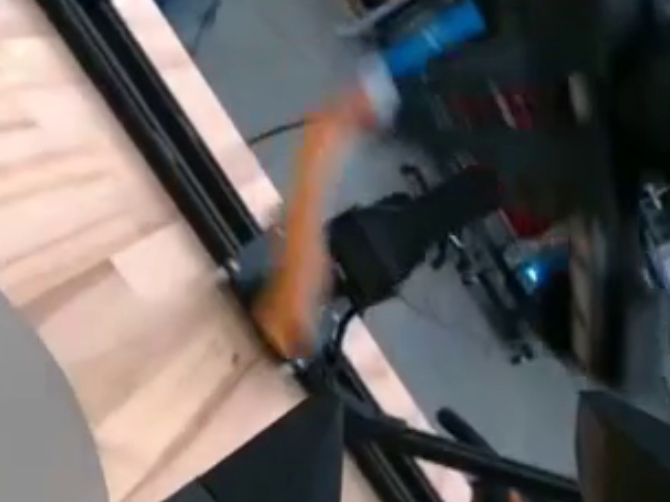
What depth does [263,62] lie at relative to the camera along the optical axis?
3197 millimetres

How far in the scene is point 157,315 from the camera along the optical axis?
0.577 meters

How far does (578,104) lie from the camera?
19.3cm

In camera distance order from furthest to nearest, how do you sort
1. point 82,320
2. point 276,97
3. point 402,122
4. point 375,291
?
point 276,97, point 375,291, point 82,320, point 402,122

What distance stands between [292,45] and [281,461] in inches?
143.08

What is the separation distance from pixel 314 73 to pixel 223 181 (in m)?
3.043

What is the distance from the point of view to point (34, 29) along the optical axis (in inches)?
24.94

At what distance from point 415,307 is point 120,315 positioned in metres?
2.832

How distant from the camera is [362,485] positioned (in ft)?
2.278

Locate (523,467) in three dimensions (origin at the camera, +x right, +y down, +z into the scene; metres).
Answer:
(0.179, 0.206, 0.651)

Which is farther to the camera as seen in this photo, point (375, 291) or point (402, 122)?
point (375, 291)

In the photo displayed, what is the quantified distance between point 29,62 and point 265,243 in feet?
0.828

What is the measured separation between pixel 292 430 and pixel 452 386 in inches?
128.62

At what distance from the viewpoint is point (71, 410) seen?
18.33 inches

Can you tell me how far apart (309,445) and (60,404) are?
1.382ft

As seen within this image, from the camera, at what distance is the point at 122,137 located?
25.89 inches

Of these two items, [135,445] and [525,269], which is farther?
[525,269]

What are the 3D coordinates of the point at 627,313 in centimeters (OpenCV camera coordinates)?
(8.8, 1.9, 20.7)

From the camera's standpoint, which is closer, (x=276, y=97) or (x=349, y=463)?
(x=349, y=463)

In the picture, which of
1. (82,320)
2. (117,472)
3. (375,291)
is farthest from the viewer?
(375,291)

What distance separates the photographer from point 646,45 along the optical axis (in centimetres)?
19.5

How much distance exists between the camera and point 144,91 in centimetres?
69.9

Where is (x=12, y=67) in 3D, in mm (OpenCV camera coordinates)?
(-249, -141, 586)
